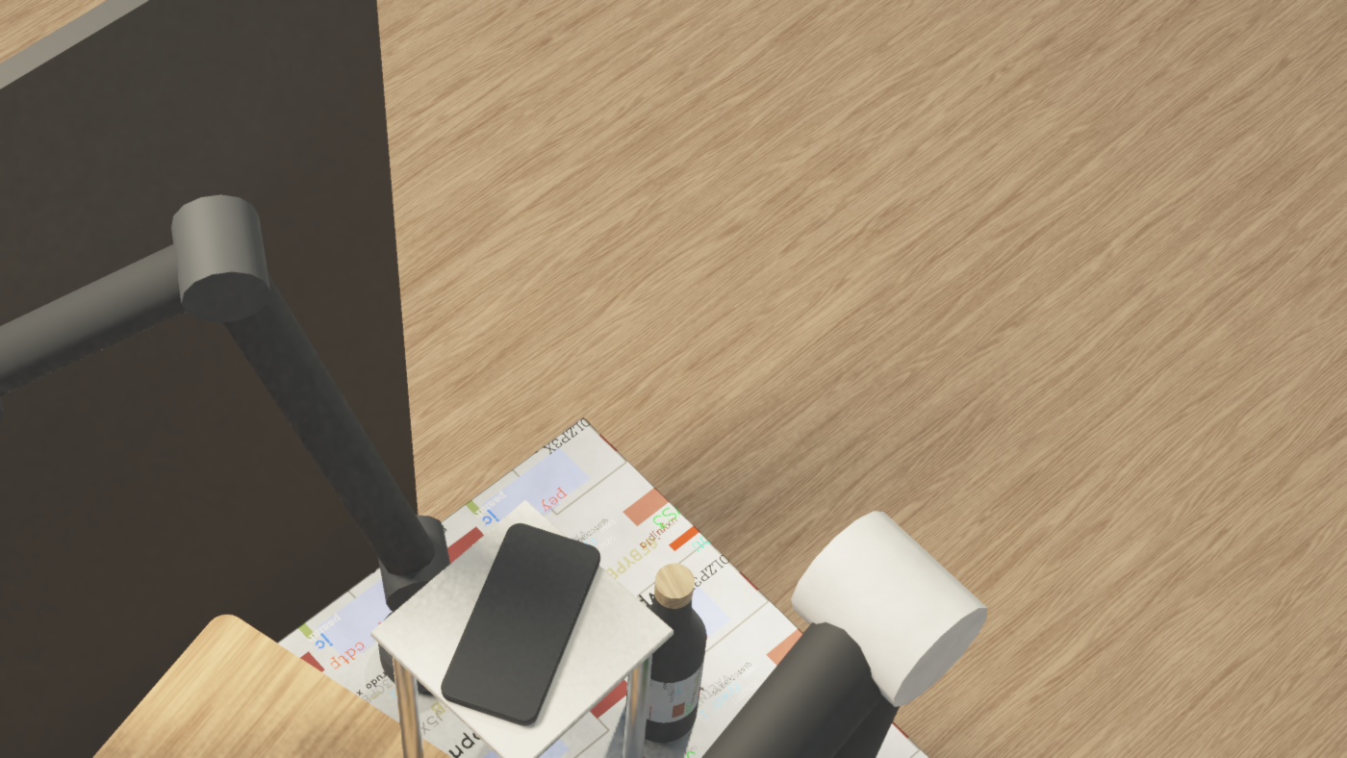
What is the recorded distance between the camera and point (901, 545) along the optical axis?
4.396 ft

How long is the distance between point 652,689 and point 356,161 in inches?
22.43

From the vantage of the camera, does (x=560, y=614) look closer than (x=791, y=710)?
No

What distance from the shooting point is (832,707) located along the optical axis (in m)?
1.329

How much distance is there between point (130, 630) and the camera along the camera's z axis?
250.1 cm

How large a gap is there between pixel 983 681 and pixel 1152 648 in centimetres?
20.9

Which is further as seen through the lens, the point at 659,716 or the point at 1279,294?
the point at 1279,294

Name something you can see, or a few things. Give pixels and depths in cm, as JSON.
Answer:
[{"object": "bottle", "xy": [675, 657], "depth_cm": 191.8}]

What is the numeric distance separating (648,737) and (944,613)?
76.3 cm

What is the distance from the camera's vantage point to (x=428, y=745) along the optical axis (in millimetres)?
2029

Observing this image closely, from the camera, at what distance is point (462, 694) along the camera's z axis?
5.721 feet

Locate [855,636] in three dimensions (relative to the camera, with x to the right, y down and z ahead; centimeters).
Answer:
(9.8, 13.8, 132.6)

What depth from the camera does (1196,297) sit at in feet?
10.514

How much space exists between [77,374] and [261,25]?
0.366m

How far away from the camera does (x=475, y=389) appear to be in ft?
10.097

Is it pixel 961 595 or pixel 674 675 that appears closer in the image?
pixel 961 595

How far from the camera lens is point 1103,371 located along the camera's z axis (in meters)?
3.136

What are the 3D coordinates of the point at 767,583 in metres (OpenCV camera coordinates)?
(0.112, 0.244, 2.952)
